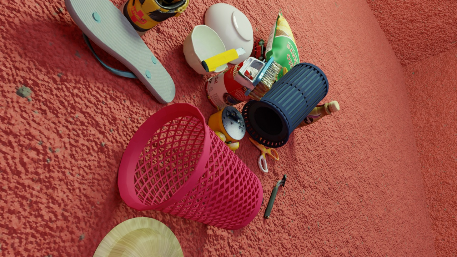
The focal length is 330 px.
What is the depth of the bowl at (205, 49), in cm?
76.6
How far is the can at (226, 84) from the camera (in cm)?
78.2
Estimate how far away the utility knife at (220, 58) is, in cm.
76.5
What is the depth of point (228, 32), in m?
0.87
